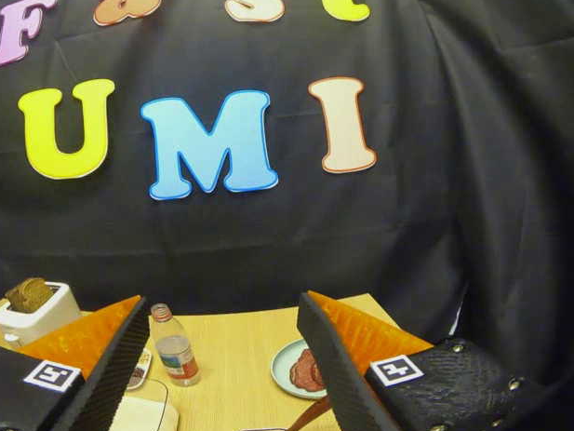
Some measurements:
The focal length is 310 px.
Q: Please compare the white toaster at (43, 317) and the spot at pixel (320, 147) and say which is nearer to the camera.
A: The white toaster at (43, 317)
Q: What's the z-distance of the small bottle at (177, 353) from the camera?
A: 44.1 cm
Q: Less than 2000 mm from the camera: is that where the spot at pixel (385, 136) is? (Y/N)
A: Y
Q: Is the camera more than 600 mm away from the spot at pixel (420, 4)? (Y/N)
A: Y
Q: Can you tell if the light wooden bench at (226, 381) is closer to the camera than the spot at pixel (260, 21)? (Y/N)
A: Y
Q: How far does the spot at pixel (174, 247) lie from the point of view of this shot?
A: 79.0 cm
